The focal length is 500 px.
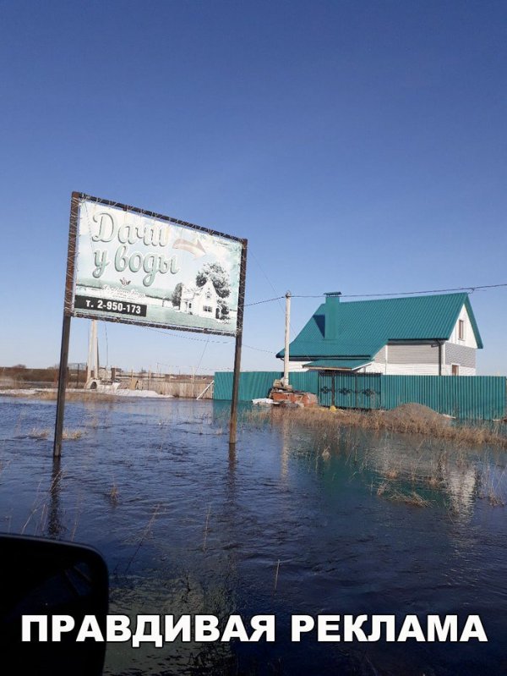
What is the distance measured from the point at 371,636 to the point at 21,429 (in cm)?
1518

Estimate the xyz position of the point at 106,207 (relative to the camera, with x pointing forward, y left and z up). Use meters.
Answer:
(11.45, 3.33, 2.95)

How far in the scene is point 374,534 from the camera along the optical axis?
6336mm

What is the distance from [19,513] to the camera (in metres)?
6.63

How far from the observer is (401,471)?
10633 mm

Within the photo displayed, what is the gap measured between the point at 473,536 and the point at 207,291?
9.07 meters

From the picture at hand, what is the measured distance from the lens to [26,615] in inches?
69.8

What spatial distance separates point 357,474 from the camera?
10289 mm

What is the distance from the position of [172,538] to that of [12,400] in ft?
101

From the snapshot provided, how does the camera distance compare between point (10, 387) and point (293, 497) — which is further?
point (10, 387)

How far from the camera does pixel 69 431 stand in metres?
16.0

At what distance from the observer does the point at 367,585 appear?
15.5ft

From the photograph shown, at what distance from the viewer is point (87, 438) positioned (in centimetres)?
1451

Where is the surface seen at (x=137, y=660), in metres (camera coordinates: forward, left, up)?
(3.42, 0.79, -2.18)

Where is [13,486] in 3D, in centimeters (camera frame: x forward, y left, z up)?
(823, 393, -241)

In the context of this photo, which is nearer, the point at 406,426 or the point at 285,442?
the point at 285,442

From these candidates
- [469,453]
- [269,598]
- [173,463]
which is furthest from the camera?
[469,453]

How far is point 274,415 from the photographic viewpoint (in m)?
24.2

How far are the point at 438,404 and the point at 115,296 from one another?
21152 millimetres

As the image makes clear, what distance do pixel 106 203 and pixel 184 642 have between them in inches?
386

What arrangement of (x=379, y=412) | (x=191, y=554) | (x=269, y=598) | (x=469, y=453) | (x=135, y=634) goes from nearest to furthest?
(x=135, y=634) < (x=269, y=598) < (x=191, y=554) < (x=469, y=453) < (x=379, y=412)

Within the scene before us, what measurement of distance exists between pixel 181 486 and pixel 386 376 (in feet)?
76.4
